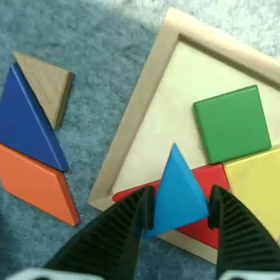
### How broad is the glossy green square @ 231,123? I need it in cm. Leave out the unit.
3

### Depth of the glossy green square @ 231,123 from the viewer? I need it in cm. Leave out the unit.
14

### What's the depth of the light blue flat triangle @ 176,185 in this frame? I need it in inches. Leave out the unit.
4

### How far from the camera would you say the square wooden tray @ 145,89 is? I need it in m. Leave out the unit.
0.15

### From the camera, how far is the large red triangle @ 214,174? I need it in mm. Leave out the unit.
149

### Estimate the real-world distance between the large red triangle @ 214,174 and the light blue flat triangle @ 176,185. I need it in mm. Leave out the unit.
43

